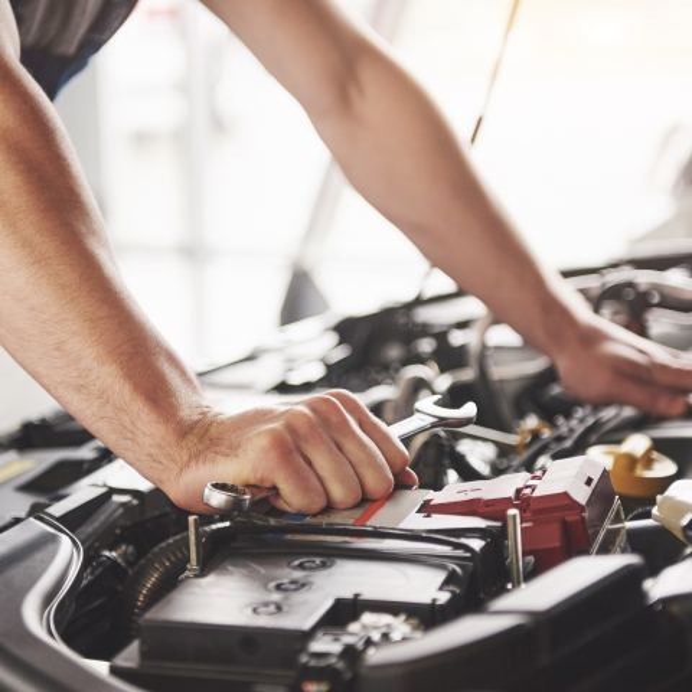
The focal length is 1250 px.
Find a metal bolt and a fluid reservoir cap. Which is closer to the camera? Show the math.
Metal bolt: pixel (515, 547), depth ≈ 72.1 cm
Fluid reservoir cap: pixel (636, 466), depth ≈ 101.0 cm
Compare the depths: 72.1 < 101.0
Closer to the camera: metal bolt
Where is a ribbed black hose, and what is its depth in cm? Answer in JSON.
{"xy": [154, 578], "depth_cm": 82.5}
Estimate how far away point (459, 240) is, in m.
1.198
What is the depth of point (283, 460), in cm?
77.3
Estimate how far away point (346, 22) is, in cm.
120.5
